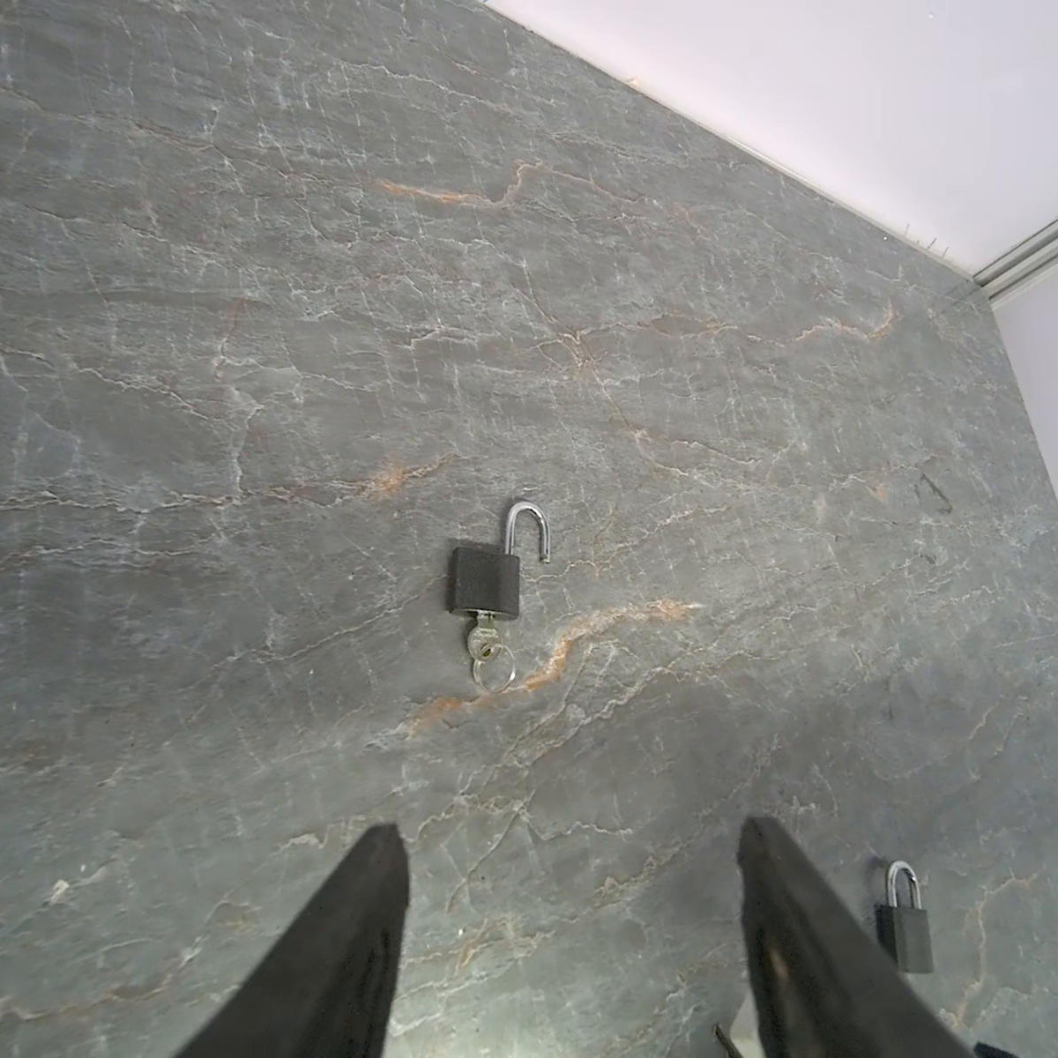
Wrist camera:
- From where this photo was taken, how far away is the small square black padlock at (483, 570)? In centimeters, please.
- ~27.8 cm
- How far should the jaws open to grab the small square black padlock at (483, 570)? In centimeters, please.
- ~3.3 cm
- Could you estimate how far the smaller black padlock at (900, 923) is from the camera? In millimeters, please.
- ~328 mm
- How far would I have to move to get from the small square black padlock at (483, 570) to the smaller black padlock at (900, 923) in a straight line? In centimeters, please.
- ~29.5 cm
